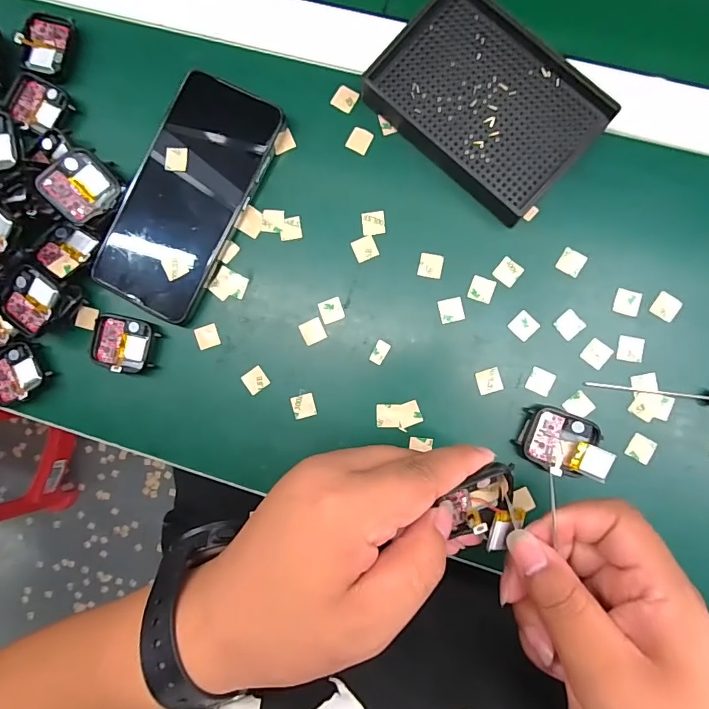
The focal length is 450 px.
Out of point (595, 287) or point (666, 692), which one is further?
point (595, 287)

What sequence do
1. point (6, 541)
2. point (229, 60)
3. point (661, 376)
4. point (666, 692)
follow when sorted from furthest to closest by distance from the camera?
point (6, 541) → point (229, 60) → point (661, 376) → point (666, 692)

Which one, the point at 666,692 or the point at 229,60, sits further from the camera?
the point at 229,60

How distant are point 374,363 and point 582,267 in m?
0.150

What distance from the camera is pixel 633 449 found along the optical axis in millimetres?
288

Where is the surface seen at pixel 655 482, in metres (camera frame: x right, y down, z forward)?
(0.192, 0.082, 0.286)

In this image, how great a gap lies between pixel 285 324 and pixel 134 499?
0.975 m

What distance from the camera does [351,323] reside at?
30.8cm

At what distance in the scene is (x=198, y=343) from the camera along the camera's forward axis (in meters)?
0.317

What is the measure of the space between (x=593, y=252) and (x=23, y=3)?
442 mm

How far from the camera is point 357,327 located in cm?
30.8

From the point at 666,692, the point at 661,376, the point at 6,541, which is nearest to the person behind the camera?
the point at 666,692

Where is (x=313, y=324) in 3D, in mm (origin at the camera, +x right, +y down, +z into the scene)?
(-29, -20, 310)

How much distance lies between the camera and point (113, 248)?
0.310m

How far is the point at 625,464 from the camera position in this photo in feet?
0.946

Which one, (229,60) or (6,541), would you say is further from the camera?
(6,541)

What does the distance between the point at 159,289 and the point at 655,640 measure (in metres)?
0.331

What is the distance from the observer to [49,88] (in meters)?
0.323

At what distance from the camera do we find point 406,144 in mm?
308

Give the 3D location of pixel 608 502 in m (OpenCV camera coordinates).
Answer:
(0.122, 0.071, 0.214)

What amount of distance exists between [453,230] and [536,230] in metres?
0.054

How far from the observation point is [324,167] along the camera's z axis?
1.024 ft

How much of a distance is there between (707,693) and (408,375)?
0.202 meters
